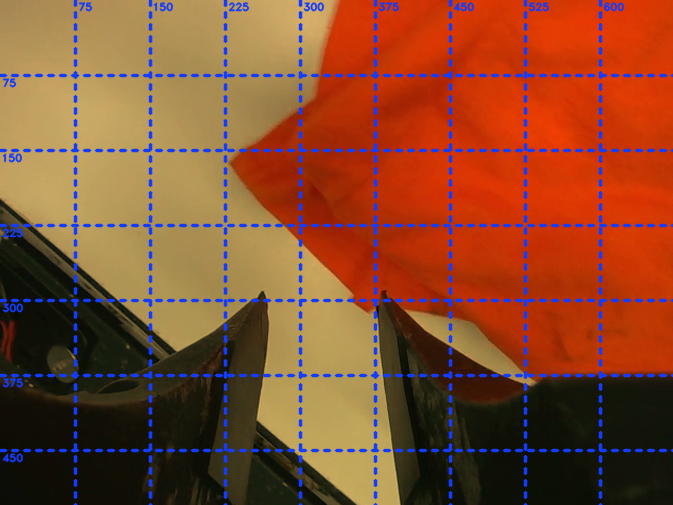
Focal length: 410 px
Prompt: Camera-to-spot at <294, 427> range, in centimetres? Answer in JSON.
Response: {"value_cm": 26.6}

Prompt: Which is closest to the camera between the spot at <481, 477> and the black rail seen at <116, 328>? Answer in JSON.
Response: {"value": "spot at <481, 477>"}

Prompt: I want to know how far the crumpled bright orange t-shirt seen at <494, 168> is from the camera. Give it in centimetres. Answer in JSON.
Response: {"value_cm": 17.8}

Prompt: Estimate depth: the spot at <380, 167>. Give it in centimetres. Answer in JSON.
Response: {"value_cm": 17.5}

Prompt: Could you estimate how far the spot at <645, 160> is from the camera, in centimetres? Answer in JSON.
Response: {"value_cm": 16.4}

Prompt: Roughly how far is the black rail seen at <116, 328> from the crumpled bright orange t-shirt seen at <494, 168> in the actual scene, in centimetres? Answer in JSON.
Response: {"value_cm": 26.8}

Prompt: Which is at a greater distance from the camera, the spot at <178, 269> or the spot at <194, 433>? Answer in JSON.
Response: {"value": "spot at <178, 269>"}

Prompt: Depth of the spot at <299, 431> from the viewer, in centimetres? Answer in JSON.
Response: {"value_cm": 26.6}

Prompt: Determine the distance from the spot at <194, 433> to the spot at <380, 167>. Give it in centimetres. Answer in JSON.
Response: {"value_cm": 12.9}

